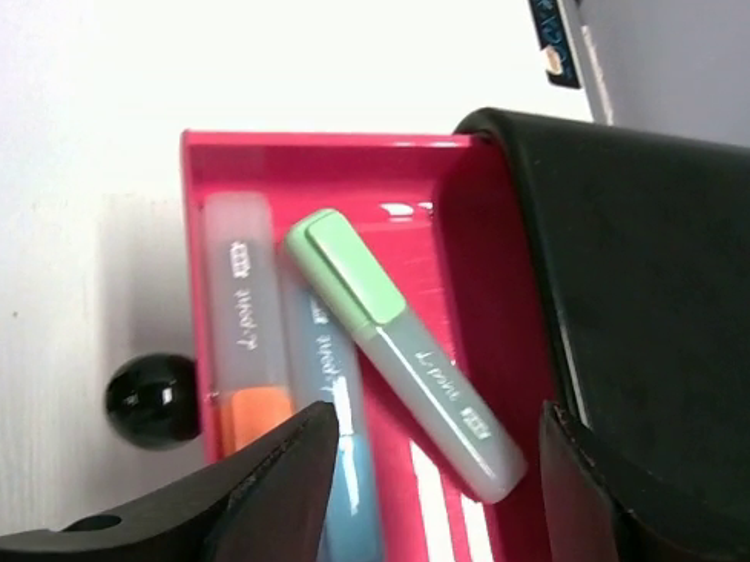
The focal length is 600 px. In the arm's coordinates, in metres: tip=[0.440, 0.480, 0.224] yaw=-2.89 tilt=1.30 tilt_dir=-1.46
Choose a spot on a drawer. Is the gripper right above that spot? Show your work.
Drawer: at (477, 263)
Going straight down, the gripper lands at: (367, 456)
Gap right in the image ≈ 0.036 m
Gap up in the image ≈ 0.075 m
Image right, in the arm's axes = (cos(yaw), sin(yaw)) = (cos(-2.89), sin(-2.89)) = (-0.969, -0.249)
Image up, in the arm's axes = (-sin(yaw), cos(yaw)) = (0.249, -0.969)
Move = gap right × image right + gap up × image up = 0.036 × (-0.969, -0.249) + 0.075 × (0.249, -0.969) = (-0.016, -0.082) m
New position = tip + move = (0.440, 0.480) + (-0.016, -0.082) = (0.424, 0.398) m
Distance to move = √((-0.016)² + (-0.082)²) = 0.084 m
Lined up (within 0.02 m)? 0.084 ≥ 0.02, so no
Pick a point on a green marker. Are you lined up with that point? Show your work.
Green marker: at (408, 357)
Going straight down, the gripper lands at: (367, 456)
Gap right in the image ≈ 0.009 m
Gap up in the image ≈ 0.033 m
Image right, in the arm's axes = (cos(yaw), sin(yaw)) = (cos(-2.89), sin(-2.89)) = (-0.969, -0.249)
Image up, in the arm's axes = (-sin(yaw), cos(yaw)) = (0.249, -0.969)
Move = gap right × image right + gap up × image up = 0.009 × (-0.969, -0.249) + 0.033 × (0.249, -0.969) = (-0.001, -0.034) m
New position = tip + move = (0.440, 0.480) + (-0.001, -0.034) = (0.439, 0.446) m
Distance to move = √((-0.001)² + (-0.034)²) = 0.034 m
Lined up (within 0.02 m)? 0.034 ≥ 0.02, so no
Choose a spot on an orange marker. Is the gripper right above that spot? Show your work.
Orange marker: at (246, 326)
Going straight down, the gripper lands at: (367, 456)
Gap right in the image ≈ -0.043 m
Gap up in the image ≈ 0.033 m
Image right, in the arm's axes = (cos(yaw), sin(yaw)) = (cos(-2.89), sin(-2.89)) = (-0.969, -0.249)
Image up, in the arm's axes = (-sin(yaw), cos(yaw)) = (0.249, -0.969)
Move = gap right × image right + gap up × image up = -0.043 × (-0.969, -0.249) + 0.033 × (0.249, -0.969) = (0.050, -0.021) m
New position = tip + move = (0.440, 0.480) + (0.050, -0.021) = (0.490, 0.459) m
Distance to move = √(0.050² + (-0.021)²) = 0.054 m
Lined up (within 0.02 m)? 0.054 ≥ 0.02, so no
